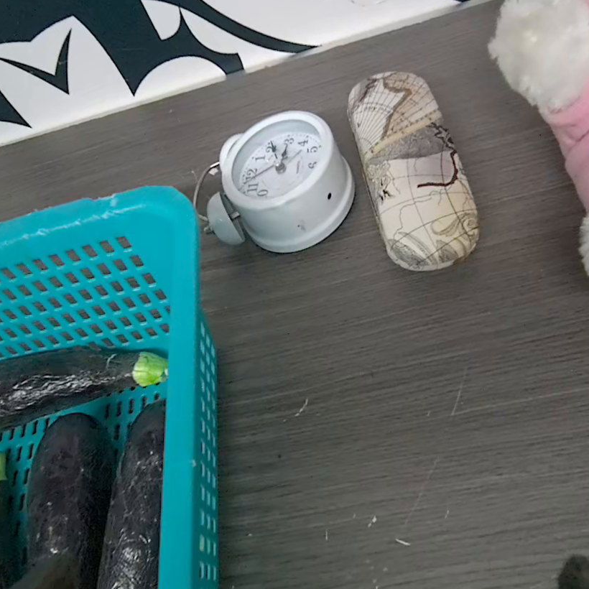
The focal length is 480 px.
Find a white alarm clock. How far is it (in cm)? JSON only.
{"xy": [284, 200], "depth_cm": 30.4}
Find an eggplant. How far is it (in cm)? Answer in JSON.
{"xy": [11, 391], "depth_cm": 30.1}
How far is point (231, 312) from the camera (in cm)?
33.6
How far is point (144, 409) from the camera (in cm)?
29.4
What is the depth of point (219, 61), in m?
0.474
